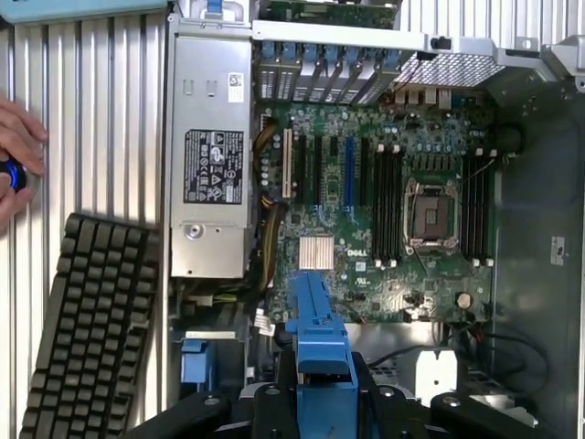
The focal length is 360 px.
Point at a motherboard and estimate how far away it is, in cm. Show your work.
Position in the image: (385, 185)
Edges: (378, 106), (380, 321)
Span in the image = √((380 - 378)² + (321 - 106)²) = 215 px
True span ≈ 28.9 cm
Depth = focal length × true span / span in the image = 360 × 28.9 / 215 = 48.4 cm
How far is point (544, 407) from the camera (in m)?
0.400
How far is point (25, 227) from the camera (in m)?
0.467
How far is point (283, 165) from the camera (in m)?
0.458
